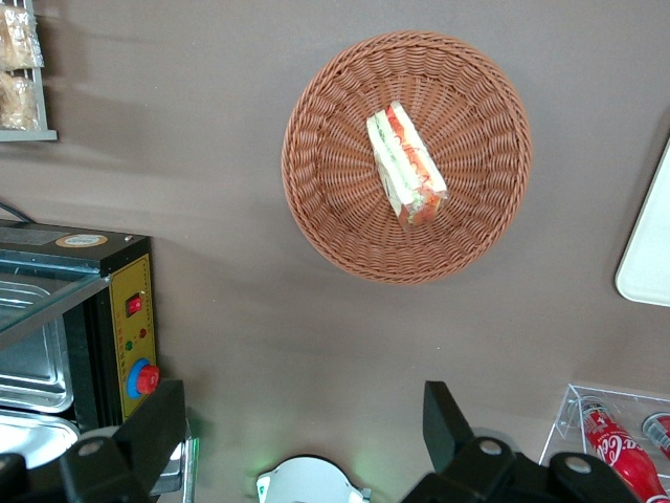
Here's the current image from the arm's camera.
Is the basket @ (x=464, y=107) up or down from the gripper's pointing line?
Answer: up
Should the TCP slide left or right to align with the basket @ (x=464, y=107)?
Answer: right
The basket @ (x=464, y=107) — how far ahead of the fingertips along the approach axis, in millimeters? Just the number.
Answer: 368
